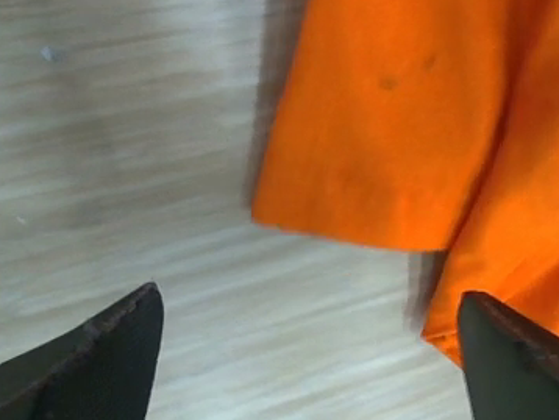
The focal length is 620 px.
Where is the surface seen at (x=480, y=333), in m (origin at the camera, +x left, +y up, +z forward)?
(-0.042, -0.026, 0.126)

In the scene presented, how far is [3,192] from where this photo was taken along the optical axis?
0.160m

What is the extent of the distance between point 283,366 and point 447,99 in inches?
4.07

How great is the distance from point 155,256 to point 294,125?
0.055 metres

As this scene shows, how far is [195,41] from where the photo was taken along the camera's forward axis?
0.160m

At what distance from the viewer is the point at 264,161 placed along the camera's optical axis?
0.176 metres

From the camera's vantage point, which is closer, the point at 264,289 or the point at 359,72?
the point at 359,72

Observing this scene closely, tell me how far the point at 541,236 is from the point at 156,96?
133 mm

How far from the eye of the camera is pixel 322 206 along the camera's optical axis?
186mm

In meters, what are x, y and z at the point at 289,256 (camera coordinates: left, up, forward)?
(-0.003, -0.015, 0.193)

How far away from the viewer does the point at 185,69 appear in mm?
162

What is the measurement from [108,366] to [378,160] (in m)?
0.104

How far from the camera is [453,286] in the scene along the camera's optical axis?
0.202 metres

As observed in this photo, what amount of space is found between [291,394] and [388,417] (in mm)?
46

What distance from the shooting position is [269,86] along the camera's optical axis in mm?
170

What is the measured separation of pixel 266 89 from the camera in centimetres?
17.0

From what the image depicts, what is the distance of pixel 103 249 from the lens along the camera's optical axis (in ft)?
0.570

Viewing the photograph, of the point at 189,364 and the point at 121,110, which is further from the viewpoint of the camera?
the point at 189,364

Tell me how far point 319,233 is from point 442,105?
5.4 cm

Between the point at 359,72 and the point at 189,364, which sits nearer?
the point at 359,72

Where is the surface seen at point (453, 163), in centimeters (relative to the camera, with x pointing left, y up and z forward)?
(-5.6, 1.5, 19.3)
